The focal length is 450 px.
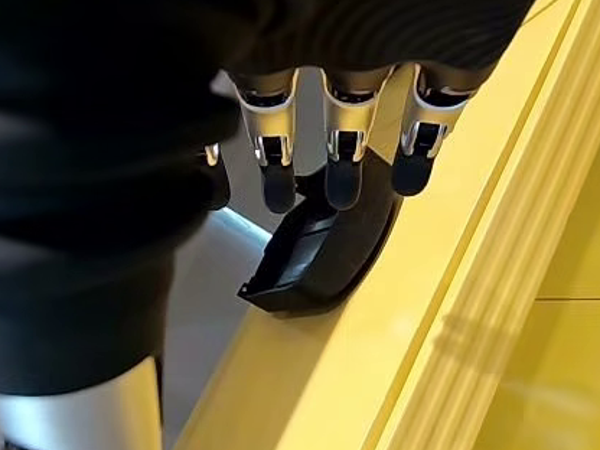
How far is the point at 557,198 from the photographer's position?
0.743ft

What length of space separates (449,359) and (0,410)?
173 mm

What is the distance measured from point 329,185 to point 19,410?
0.438ft

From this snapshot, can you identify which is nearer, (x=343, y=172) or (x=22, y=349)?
(x=22, y=349)

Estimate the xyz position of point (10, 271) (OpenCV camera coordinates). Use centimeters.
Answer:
(-3.2, 0.5, 5.2)

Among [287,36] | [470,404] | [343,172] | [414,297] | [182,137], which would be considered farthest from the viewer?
[414,297]

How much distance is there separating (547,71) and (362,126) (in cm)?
14.3

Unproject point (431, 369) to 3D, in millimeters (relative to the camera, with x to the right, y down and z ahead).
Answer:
(57, 63, 190)

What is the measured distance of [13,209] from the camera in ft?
0.166

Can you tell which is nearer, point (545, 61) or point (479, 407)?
point (479, 407)

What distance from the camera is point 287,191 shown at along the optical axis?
0.178 m

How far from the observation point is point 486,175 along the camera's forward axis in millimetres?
226

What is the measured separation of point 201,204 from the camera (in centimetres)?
6.4

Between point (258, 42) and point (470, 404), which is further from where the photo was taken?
point (470, 404)

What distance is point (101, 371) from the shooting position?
0.064m

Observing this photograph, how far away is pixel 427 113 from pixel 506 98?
14.8 centimetres

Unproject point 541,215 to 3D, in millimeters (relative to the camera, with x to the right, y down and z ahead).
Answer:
(118, -4, 222)

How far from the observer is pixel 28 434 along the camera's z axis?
6.6 cm

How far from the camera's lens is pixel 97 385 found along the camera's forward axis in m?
0.065

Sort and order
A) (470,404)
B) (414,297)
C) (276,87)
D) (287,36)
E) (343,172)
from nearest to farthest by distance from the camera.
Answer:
(287,36)
(276,87)
(343,172)
(470,404)
(414,297)

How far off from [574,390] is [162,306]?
55.0 cm

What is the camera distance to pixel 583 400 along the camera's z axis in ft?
1.520
